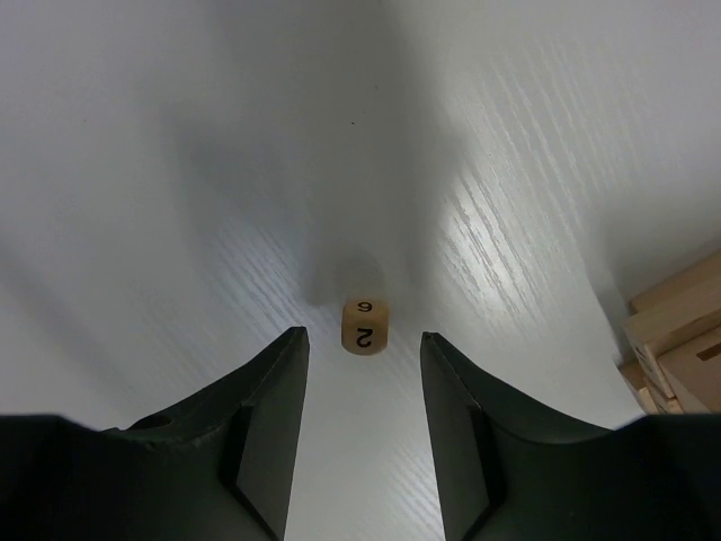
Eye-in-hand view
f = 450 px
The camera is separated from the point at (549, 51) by 5.1 inches.
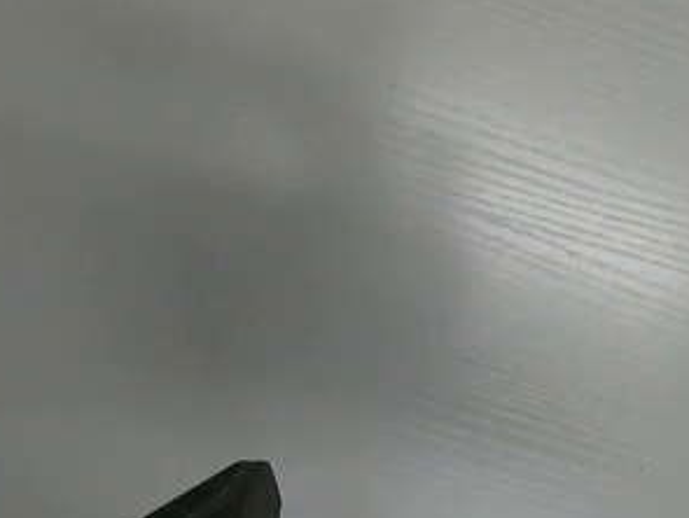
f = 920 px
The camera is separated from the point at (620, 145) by 11.5 inches.
